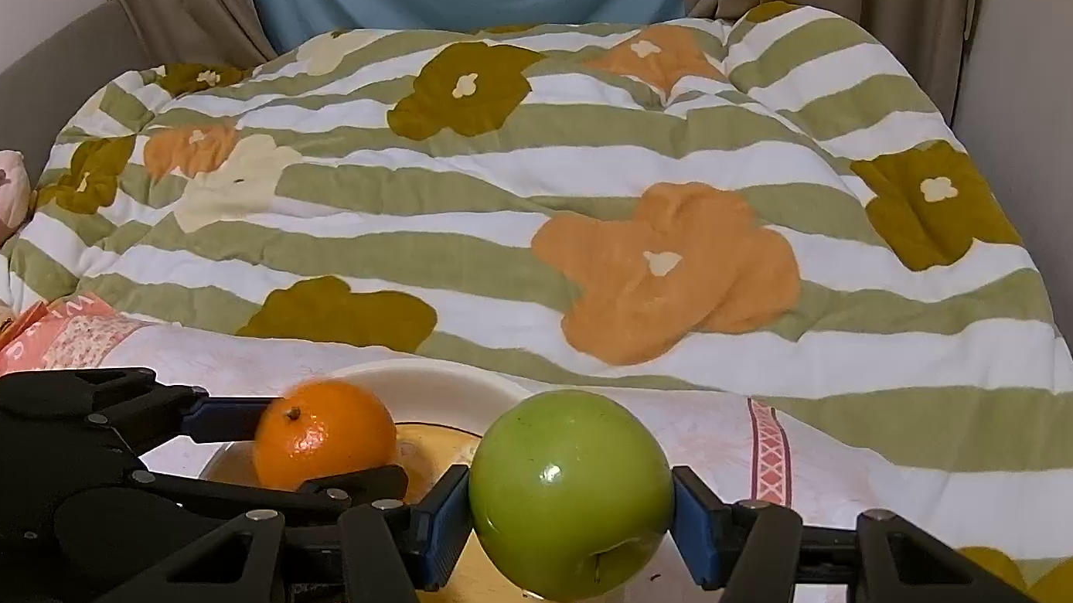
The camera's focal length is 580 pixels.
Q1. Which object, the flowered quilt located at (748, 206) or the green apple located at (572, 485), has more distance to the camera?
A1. The flowered quilt

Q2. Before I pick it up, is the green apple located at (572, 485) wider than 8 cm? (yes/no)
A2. No

